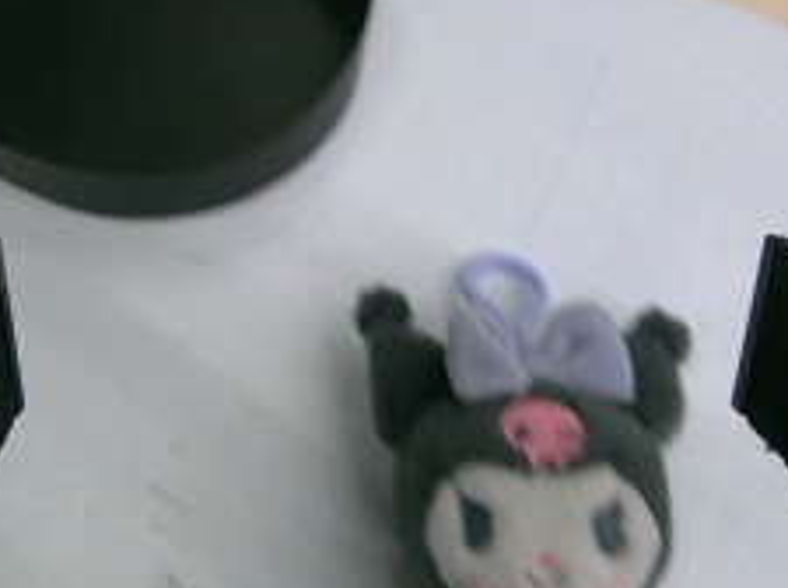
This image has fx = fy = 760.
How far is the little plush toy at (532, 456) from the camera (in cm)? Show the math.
Actual size ≈ 6.0 cm
Endpoints: (397, 456), (660, 456)
Size in pixels = 660 - 397 = 263 px
Depth = focal length · actual size / size in pixels = 760 · 6.0 / 263 = 17.3 cm
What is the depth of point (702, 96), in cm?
28.1
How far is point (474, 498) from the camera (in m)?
0.17
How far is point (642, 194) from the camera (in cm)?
26.1
